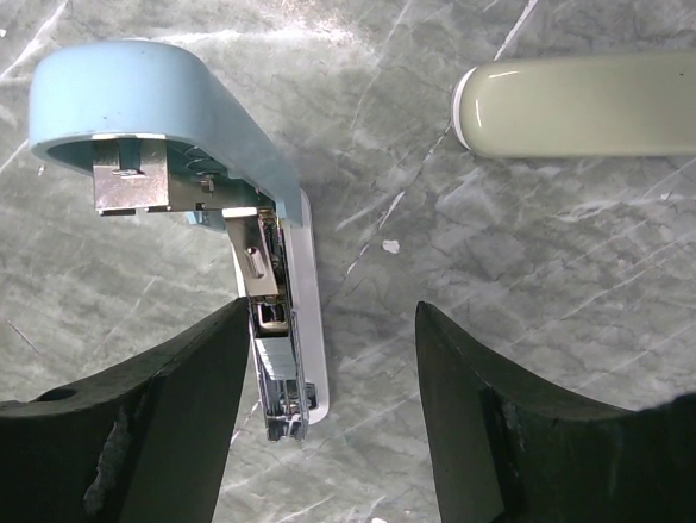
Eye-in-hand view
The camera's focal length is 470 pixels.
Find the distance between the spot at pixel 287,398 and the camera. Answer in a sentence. The distance between the lens and the spot at pixel 287,398 is 184 millimetres.
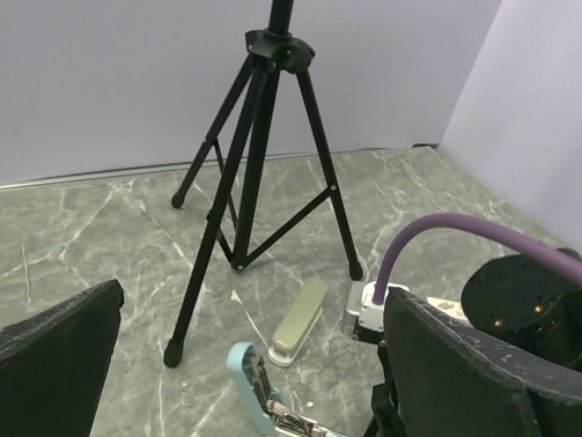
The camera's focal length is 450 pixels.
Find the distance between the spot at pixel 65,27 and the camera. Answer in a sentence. The distance between the lens and the spot at pixel 65,27 is 570 millimetres.
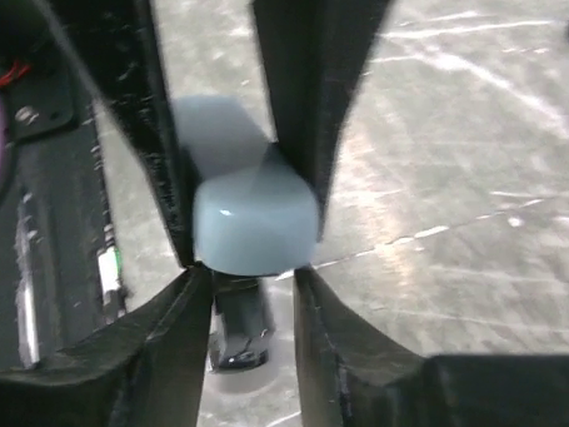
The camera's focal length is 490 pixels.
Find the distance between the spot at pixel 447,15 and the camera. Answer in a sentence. The distance between the lens and the spot at pixel 447,15 is 364 millimetres.
